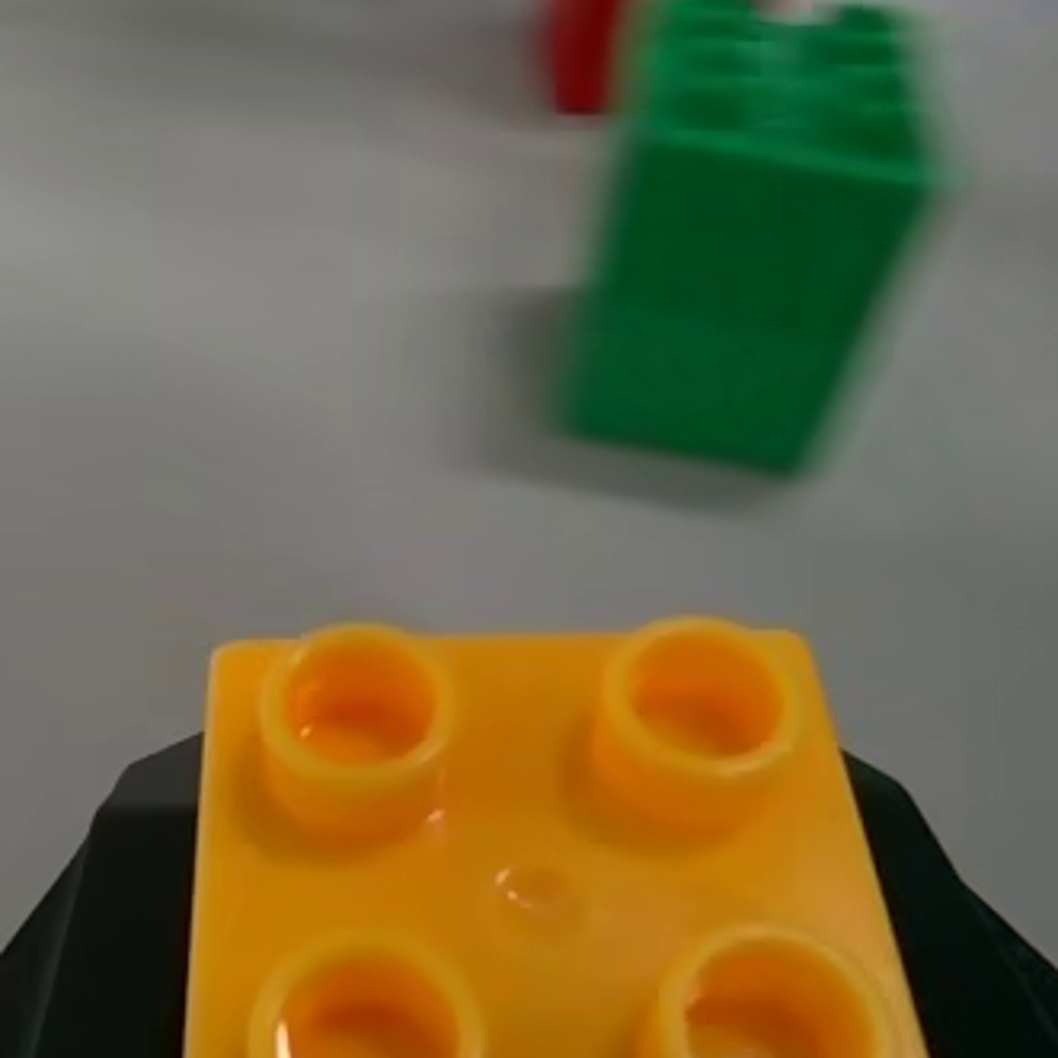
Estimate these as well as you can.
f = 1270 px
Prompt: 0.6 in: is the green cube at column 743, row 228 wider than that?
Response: yes

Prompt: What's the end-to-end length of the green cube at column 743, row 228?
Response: 1.8 in

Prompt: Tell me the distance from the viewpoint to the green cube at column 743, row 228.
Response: 4.8 in

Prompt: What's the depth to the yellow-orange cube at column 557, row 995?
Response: 2.4 in

